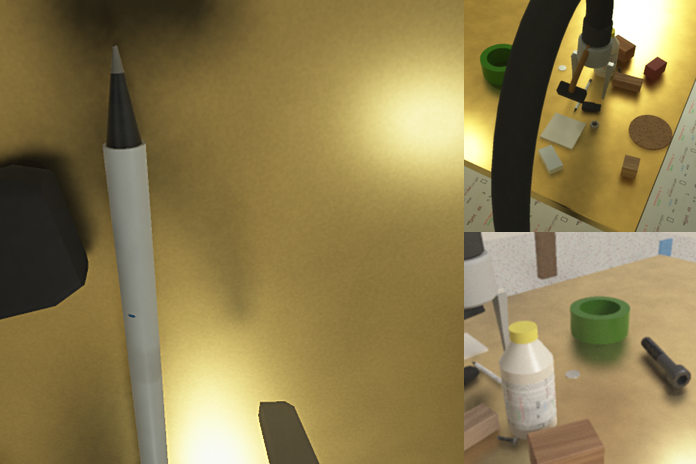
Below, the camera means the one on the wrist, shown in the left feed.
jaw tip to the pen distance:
3.5 cm
